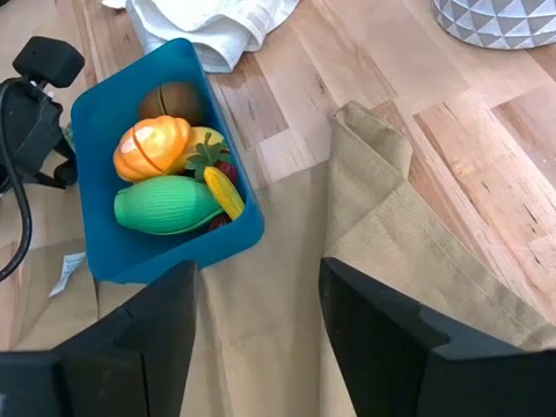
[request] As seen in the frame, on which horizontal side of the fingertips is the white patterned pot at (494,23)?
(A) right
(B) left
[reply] A
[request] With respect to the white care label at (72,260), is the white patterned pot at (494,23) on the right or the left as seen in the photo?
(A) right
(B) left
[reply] A
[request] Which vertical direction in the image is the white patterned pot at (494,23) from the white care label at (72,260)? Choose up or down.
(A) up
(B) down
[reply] A
